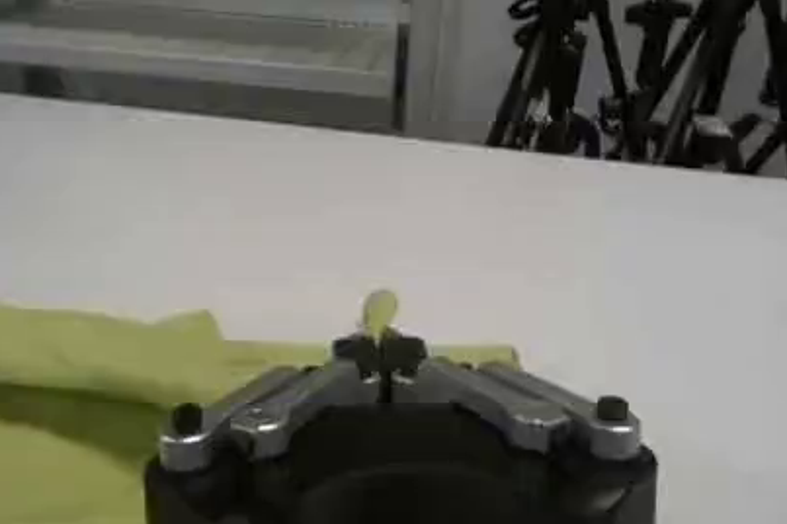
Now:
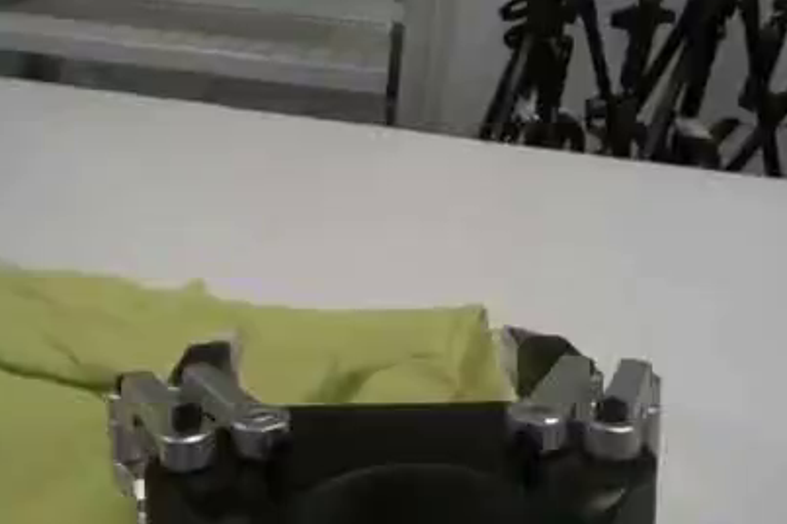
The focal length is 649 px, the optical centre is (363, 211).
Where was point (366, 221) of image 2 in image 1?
[370, 241]
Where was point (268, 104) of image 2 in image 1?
[273, 111]
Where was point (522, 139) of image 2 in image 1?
[534, 143]
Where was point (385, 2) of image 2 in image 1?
[390, 4]
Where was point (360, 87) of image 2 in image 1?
[365, 91]
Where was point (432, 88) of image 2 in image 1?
[440, 91]
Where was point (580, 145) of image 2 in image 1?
[595, 146]
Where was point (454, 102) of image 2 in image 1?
[463, 104]
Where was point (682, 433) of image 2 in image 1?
[732, 487]
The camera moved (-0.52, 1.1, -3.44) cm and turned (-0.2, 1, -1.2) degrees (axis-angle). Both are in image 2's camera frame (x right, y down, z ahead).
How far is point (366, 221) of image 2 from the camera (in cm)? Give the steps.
In image 1: (370, 241)
Lens distortion: small
With the camera's turn undone = (370, 241) rotated by (0.2, -1, 1.2) degrees = (358, 239)
Shift in y = 239 - 221 = 18 px
Pixels from centre = 239 - 211 = 28 px
Depth = (focal length · move down - pixels from centre · move ahead) / shift = (649 · 1.1 - 28 · (-3.44)) / 18 = (713.9 - (-96.32)) / 18 = 810.22 / 18 = 45.0 cm
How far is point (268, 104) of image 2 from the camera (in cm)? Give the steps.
In image 1: (273, 111)
Lens distortion: small
With the camera's turn undone = (273, 111) rotated by (0.2, -1, 1.2) degrees = (264, 106)
Shift in x = 264 - 268 = -4 px, too small to triangulate
Depth by eye ≈ 148.8 cm
